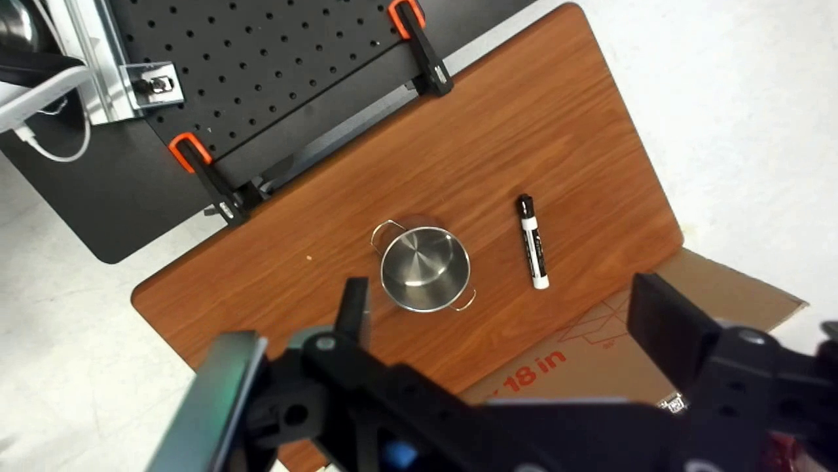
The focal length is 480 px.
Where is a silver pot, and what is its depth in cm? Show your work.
Position in the image: (425, 269)
Edge pixels: (414, 226), (433, 311)
Size in pixels = √((433 − 414)² + (311 − 226)²) = 87 px
Real size ≈ 10.0 cm
Depth = focal length × real size ÷ size in pixels = 480 × 10.0 ÷ 87 = 55.2 cm
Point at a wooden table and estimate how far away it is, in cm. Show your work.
Position in the image: (459, 170)
Edge pixels: (349, 146), (494, 369)
Size in pixels = √((494 − 349)² + (369 − 146)²) = 266 px
Real size ≈ 33.8 cm
Depth = focal length × real size ÷ size in pixels = 480 × 33.8 ÷ 266 = 61.0 cm
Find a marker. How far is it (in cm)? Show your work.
Position in the image: (533, 242)
Edge pixels: (522, 194), (541, 289)
Size in pixels = √((541 − 522)² + (289 − 194)²) = 97 px
Real size ≈ 12.4 cm
Depth = focal length × real size ÷ size in pixels = 480 × 12.4 ÷ 97 = 61.4 cm
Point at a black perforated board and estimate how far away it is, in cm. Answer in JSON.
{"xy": [275, 59], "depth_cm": 50.6}
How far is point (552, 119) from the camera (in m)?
0.559
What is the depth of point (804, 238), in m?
1.476
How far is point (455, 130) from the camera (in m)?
0.547
